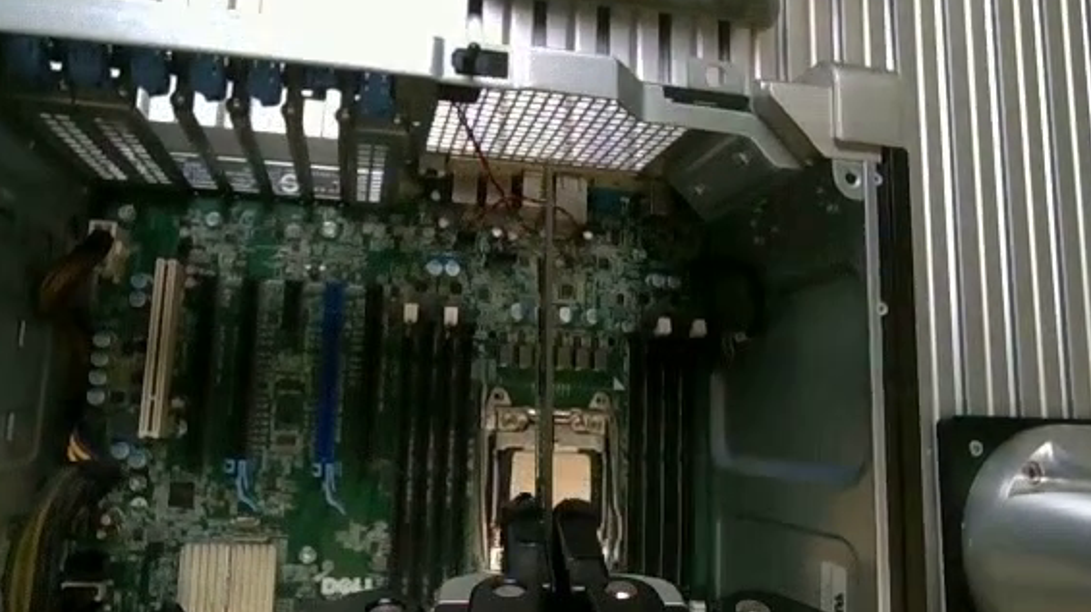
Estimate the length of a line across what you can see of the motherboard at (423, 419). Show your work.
Physical size ≈ 29.6 cm
Edges: (104, 432), (683, 409)
Size in the image = √((683 − 104)² + (432 − 409)²) = 579 px
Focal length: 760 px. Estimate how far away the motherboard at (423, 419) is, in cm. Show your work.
Depth = focal length × physical size ÷ size in the image = 760 × 29.6 ÷ 579 = 38.9 cm
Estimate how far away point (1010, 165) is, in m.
0.504
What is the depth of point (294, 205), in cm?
39.8
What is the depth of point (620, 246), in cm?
42.6
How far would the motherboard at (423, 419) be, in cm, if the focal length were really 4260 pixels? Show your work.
Depth = focal length × physical size ÷ size in the image = 4260 × 29.6 ÷ 579 = 217.8 cm
